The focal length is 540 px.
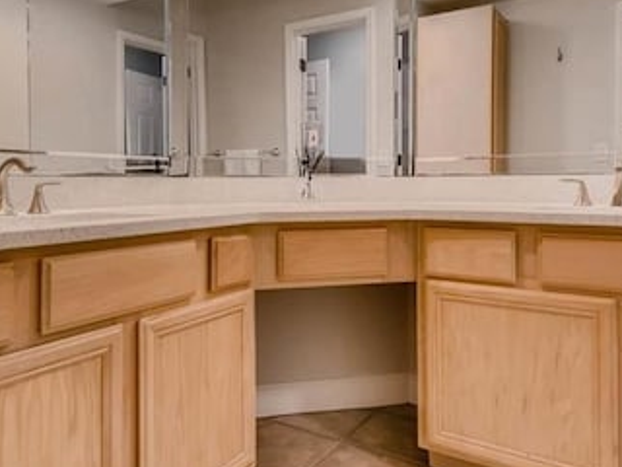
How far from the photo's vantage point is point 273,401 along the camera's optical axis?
7.73ft

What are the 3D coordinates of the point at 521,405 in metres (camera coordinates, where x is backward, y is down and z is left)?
(-1.64, 0.49, -0.60)

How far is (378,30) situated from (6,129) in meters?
1.51

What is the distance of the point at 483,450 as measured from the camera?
5.60 ft

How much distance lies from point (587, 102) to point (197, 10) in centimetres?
152

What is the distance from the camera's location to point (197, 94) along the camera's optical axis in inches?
82.6

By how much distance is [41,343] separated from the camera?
104 cm

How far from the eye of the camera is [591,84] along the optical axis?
2030 millimetres

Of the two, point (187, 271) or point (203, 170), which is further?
point (203, 170)

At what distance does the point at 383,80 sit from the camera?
229 centimetres

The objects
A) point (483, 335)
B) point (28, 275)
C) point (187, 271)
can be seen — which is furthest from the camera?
point (483, 335)

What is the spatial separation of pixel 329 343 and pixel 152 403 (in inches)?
48.2

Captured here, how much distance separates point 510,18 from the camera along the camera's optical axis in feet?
7.05

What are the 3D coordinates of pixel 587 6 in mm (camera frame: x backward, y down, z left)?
(-2031, -850, -1025)

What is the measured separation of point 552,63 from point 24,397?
6.74ft

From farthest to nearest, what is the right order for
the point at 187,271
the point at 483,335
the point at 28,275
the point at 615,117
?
the point at 615,117 > the point at 483,335 > the point at 187,271 > the point at 28,275

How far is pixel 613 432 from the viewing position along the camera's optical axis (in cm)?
152

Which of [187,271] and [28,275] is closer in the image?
[28,275]

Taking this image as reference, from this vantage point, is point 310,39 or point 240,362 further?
point 310,39

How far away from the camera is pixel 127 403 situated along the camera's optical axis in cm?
122

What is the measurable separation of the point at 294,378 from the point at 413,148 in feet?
3.61

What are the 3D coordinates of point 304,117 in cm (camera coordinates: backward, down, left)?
(-228, -50, 3)

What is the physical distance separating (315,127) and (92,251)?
4.47ft
